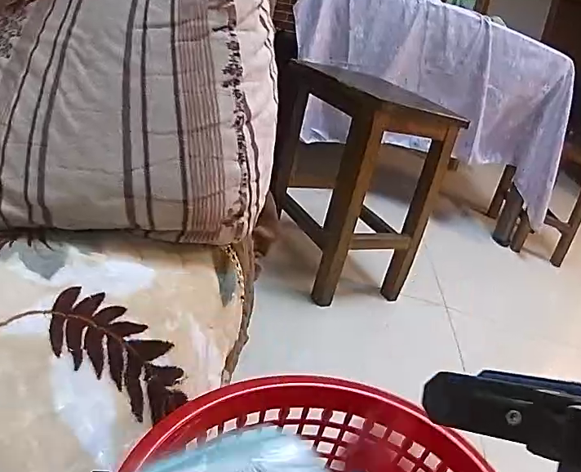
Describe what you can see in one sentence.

A red plastic basket holding something pale teal is in front of a seat with a leaf-patterned cover and a striped cushion, with a dark wooden stool and a cloth-covered table on a pale tiled floor behind.

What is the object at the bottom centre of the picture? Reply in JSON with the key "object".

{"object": "red plastic basket"}

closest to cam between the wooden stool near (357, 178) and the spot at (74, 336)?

spot at (74, 336)

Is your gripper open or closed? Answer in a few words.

Can't tell from this view.

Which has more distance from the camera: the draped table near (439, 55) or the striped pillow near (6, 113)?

draped table

